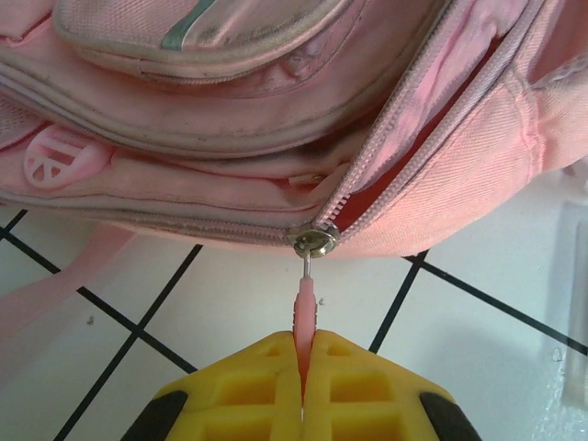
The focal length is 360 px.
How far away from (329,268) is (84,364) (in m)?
0.127

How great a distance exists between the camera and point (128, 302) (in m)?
0.182

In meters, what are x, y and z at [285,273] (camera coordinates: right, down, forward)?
(-0.004, 0.025, 0.182)

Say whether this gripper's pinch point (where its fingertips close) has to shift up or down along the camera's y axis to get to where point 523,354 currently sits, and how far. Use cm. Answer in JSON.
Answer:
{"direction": "down", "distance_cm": 2.5}

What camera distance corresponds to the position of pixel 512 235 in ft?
0.596

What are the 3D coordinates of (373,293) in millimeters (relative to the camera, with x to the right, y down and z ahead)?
(39, 34, 176)

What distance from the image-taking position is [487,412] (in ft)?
0.505

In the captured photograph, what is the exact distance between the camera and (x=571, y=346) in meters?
0.161

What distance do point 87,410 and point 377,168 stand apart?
168 millimetres

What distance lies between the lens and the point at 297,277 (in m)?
0.181

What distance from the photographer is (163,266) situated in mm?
188

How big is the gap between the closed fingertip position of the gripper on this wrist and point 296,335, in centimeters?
1.0

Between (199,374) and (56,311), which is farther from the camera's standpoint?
(56,311)

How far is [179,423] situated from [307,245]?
0.054 metres

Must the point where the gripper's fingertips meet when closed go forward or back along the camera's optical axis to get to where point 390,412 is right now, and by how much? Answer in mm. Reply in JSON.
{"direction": "back", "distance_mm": 35}

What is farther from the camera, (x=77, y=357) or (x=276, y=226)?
(x=77, y=357)

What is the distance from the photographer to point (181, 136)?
0.415 ft

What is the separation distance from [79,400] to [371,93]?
0.182 meters

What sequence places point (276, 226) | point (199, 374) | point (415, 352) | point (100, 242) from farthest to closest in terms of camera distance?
point (100, 242) → point (415, 352) → point (276, 226) → point (199, 374)

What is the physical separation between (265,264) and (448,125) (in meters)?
0.114

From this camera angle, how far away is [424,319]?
17.0 centimetres

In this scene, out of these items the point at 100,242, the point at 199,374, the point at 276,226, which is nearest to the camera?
the point at 199,374

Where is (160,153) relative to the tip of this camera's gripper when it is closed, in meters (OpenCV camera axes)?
(-0.050, -0.059, 0.039)

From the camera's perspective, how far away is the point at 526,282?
0.567 ft

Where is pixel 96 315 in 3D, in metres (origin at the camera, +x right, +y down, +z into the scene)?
(-0.098, 0.047, 0.180)

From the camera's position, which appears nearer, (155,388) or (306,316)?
(306,316)

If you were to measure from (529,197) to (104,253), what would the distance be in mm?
226
